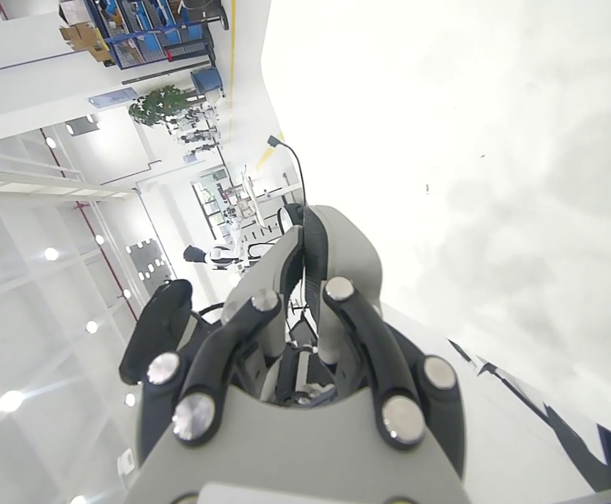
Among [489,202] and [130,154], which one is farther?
[130,154]

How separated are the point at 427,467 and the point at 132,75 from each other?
5.52 metres

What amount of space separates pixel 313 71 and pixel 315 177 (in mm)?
223

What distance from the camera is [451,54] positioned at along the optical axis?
0.20 m

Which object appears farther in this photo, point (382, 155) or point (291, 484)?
point (382, 155)

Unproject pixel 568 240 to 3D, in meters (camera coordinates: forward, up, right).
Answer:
(0.188, 0.009, 0.177)

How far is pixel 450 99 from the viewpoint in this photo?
217mm

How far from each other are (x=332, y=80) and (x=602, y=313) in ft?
1.22

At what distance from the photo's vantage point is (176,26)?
11.367 feet

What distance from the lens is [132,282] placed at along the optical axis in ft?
23.27

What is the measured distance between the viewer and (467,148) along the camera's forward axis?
224 mm

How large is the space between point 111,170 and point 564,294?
806.2 cm

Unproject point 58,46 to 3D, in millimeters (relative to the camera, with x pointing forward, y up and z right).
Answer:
(3582, 2967, -3554)

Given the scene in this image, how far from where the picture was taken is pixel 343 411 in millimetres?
66

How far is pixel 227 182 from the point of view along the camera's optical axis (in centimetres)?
640.0

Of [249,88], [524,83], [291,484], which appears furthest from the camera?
[249,88]

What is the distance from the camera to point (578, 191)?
0.17m

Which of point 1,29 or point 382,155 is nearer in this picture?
point 382,155

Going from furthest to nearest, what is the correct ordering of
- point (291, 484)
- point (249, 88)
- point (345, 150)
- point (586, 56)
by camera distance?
point (249, 88) → point (345, 150) → point (586, 56) → point (291, 484)

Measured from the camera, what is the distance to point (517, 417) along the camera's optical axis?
1.35 meters

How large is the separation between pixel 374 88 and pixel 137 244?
7.92 meters

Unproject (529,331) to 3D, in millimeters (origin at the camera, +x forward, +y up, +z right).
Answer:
(252, -67, 195)

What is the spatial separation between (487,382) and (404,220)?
1504 mm
